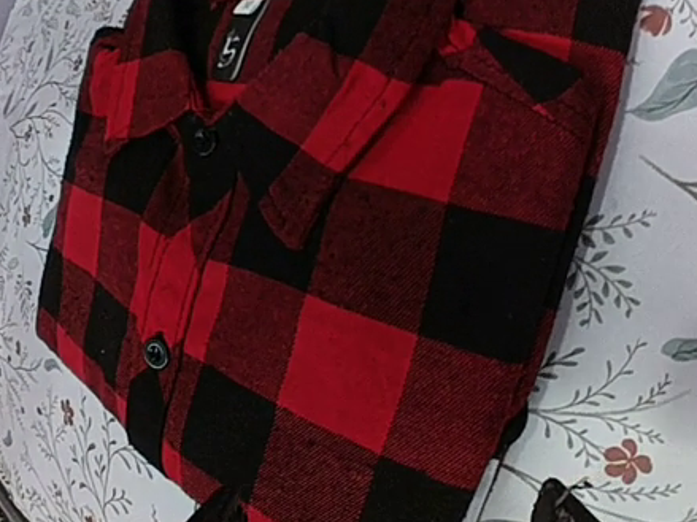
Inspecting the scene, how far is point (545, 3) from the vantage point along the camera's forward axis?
146mm

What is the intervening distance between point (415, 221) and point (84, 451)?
10.94 inches

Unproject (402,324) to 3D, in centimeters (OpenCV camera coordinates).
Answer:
(1.5, 1.8, 15.2)

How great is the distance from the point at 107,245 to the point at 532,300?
180 millimetres

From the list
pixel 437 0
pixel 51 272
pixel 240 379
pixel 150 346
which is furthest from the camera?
pixel 51 272

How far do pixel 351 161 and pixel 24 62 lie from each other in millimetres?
445

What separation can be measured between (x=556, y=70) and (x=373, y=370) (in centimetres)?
10.0

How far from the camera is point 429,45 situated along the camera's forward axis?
15.7cm

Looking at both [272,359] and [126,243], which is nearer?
[272,359]

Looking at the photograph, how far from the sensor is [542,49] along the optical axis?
0.481 ft

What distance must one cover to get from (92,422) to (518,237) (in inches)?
11.03

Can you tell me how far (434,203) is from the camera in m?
0.149

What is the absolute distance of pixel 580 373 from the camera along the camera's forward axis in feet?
0.491

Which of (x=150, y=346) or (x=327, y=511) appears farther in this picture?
(x=150, y=346)

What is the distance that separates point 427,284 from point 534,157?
45mm

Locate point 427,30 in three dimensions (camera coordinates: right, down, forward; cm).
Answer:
(2.4, -7.1, 15.6)

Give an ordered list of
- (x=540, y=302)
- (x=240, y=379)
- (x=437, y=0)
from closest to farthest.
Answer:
(x=540, y=302) < (x=437, y=0) < (x=240, y=379)

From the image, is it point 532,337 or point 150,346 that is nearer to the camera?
point 532,337

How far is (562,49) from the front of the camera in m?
0.143

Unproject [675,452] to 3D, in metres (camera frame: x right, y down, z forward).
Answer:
(0.094, 0.057, 0.131)

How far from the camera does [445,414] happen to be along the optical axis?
0.143m

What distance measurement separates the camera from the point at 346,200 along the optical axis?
16.3cm

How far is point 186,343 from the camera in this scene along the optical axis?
19.7 cm
